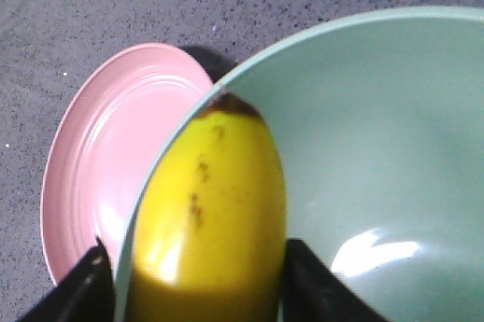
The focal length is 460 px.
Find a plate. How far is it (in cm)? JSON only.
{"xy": [120, 143], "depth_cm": 36.6}
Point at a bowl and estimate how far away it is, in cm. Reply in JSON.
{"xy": [391, 143], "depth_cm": 18.3}
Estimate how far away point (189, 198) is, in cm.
9.5
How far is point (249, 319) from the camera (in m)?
0.09
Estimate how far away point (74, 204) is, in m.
0.39
